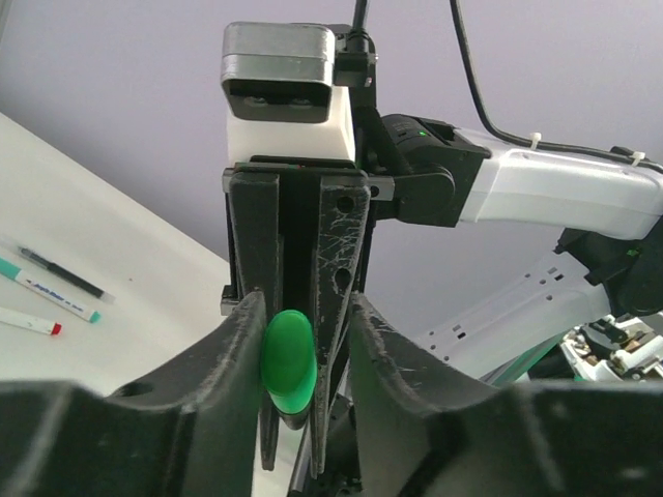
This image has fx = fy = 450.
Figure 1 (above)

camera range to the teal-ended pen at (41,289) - 44.8 centimetres
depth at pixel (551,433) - 3.3 centimetres
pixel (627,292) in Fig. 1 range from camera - 38.6 centimetres
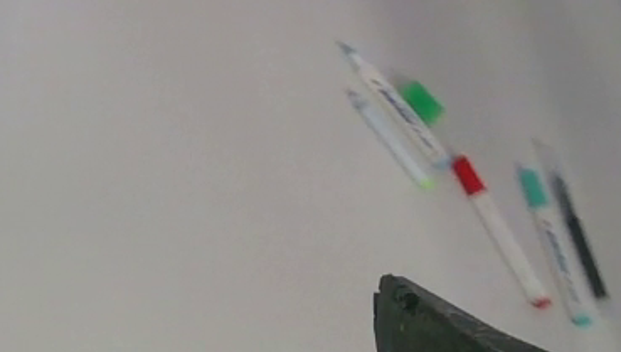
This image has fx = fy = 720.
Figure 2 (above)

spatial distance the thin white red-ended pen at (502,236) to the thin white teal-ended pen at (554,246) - 6.0 centimetres
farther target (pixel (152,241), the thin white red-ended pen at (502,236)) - The thin white red-ended pen at (502,236)
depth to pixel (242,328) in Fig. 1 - 10.9 centimetres
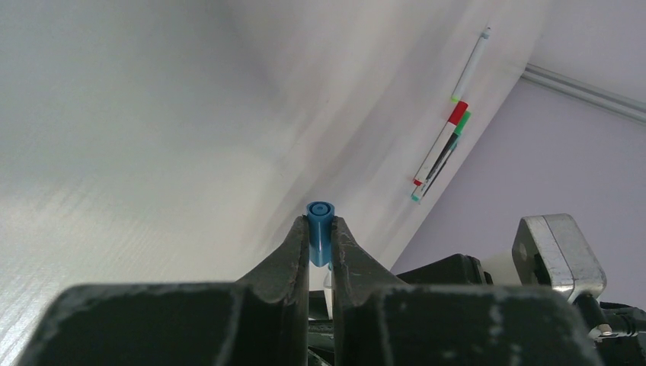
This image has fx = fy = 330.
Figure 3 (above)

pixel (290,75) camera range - 15.0 centimetres
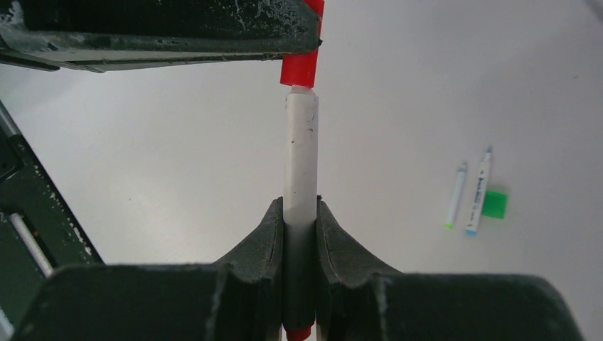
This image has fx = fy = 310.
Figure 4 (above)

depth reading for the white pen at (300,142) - 10.8 centimetres
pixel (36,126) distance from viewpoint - 38.5 centimetres
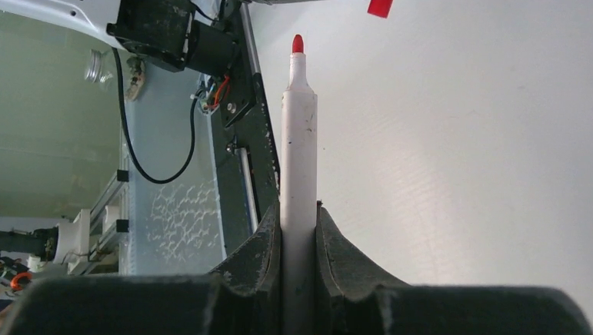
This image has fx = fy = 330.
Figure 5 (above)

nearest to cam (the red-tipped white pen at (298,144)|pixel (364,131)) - The red-tipped white pen at (298,144)
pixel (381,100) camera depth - 28.1 centimetres
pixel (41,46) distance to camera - 120.8 centimetres
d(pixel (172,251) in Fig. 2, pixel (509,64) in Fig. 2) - 38.9 centimetres
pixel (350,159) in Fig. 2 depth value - 49.6 centimetres
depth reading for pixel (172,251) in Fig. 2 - 38.2 centimetres
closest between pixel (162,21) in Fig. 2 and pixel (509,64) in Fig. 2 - Pixel (162,21) in Fig. 2
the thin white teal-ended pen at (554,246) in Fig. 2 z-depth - 59.5 centimetres
